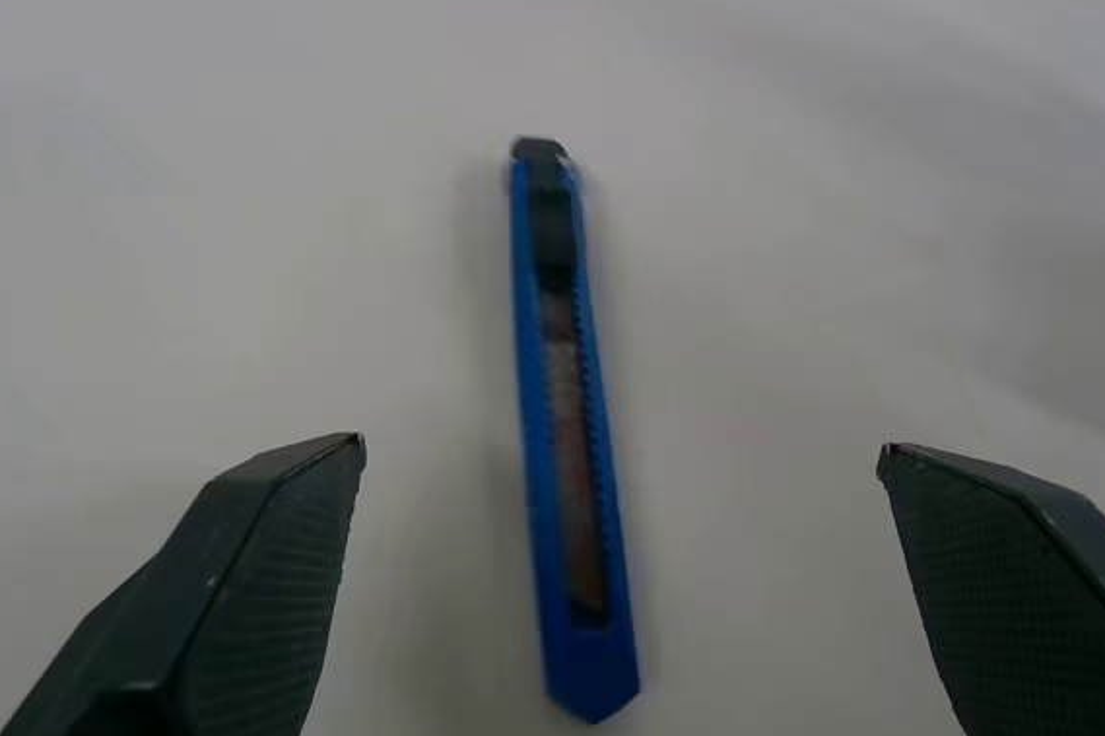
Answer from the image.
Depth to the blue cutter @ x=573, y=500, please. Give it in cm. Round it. Roughly 12 cm.
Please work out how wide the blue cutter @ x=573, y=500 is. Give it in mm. 14 mm or so.
